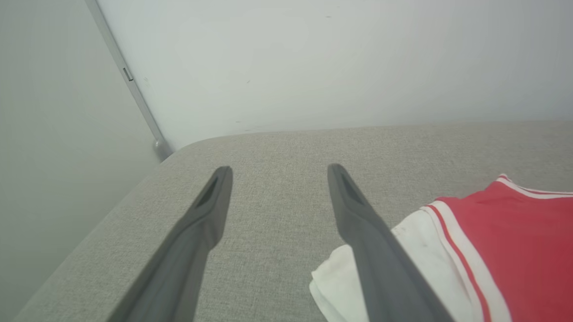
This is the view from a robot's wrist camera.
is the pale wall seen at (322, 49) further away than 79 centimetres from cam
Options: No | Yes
No
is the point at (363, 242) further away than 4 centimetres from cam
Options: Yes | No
Yes
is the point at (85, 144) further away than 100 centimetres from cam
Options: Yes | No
No
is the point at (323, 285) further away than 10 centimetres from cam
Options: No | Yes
Yes
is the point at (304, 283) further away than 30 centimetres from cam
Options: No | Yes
No
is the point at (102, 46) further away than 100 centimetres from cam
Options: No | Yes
No
